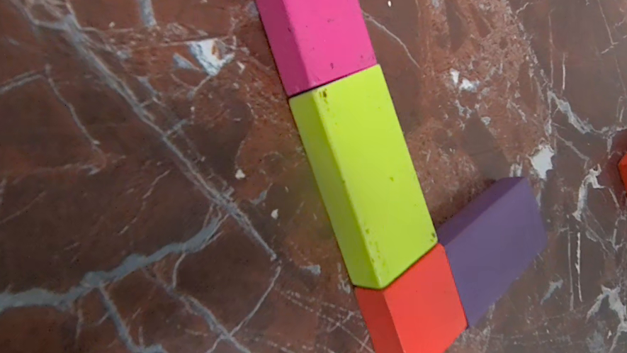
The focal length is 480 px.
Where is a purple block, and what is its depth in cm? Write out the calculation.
Pixel: (494, 239)
Opposite edges: (463, 209), (517, 277)
Size in the image = √((517 - 463)² + (277 - 209)²) = 87 px
Physical size ≈ 3.3 cm
Depth = focal length · physical size / size in the image = 480 · 3.3 / 87 = 18.2 cm
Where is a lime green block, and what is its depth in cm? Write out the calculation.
Pixel: (343, 113)
Opposite edges: (333, 82), (400, 274)
Size in the image = √((400 - 333)² + (274 - 82)²) = 203 px
Physical size ≈ 5.9 cm
Depth = focal length · physical size / size in the image = 480 · 5.9 / 203 = 14.0 cm
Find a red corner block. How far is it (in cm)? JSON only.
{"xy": [414, 313], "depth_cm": 14.9}
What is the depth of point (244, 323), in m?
0.13
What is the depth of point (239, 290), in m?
0.13
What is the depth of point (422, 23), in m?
0.19
